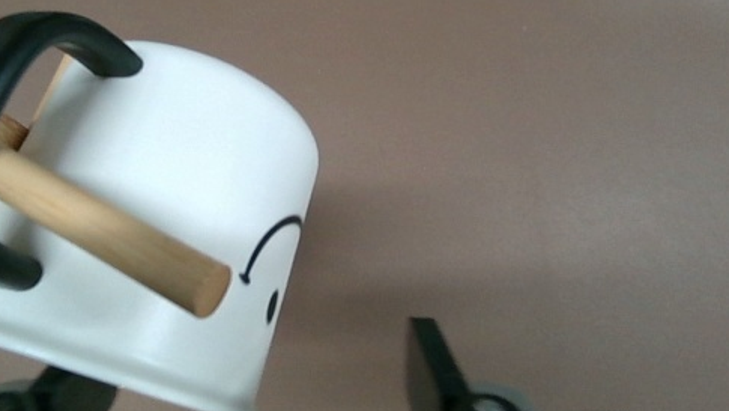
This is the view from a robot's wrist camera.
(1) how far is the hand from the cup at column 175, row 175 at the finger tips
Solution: 6.2 cm.
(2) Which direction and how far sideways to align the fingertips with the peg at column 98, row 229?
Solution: 2.5 cm left.
